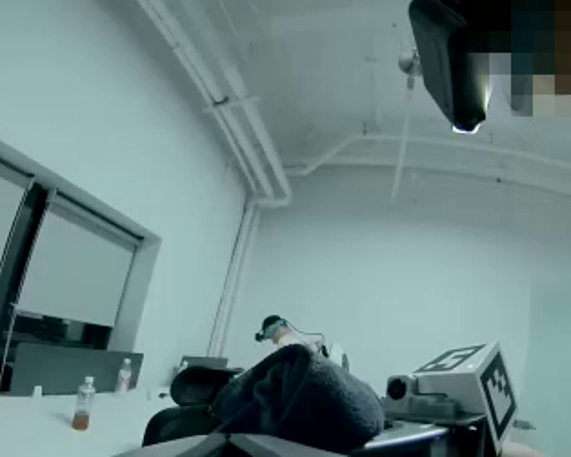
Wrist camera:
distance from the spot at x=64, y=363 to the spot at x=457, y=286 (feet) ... 10
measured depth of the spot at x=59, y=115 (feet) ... 3
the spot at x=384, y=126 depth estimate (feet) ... 10
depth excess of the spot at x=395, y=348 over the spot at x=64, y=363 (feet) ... 5
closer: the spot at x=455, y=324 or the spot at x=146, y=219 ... spot at x=146, y=219
